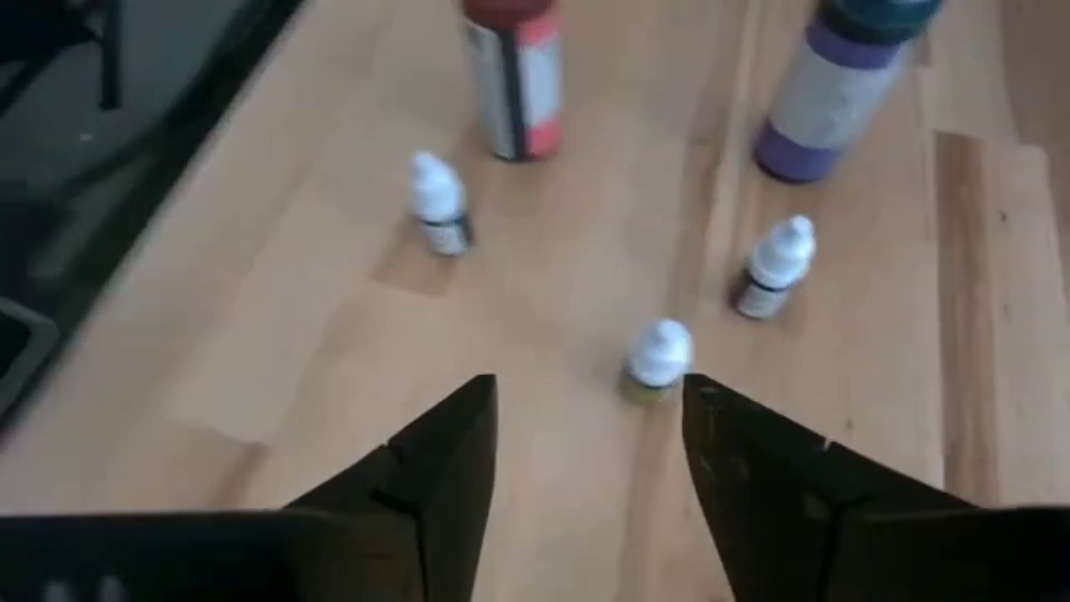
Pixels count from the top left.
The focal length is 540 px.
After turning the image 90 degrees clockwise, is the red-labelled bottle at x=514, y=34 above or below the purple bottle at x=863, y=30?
above

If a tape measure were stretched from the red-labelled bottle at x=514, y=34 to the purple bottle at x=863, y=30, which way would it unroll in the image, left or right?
right

